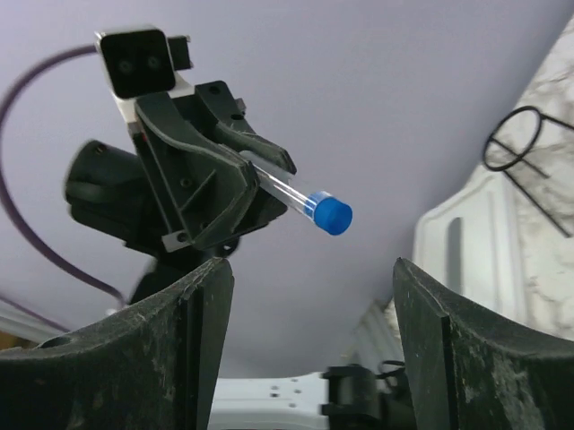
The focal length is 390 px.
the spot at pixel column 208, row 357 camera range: 12.1 centimetres
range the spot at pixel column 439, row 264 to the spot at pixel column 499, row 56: 38.8 centimetres
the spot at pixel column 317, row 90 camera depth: 65.8 centimetres
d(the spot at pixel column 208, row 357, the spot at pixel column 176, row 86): 22.3 centimetres
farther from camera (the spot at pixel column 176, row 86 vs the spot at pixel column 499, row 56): the spot at pixel column 499, row 56
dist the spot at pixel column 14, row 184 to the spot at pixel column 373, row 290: 65.8 centimetres
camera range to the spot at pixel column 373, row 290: 77.4 centimetres
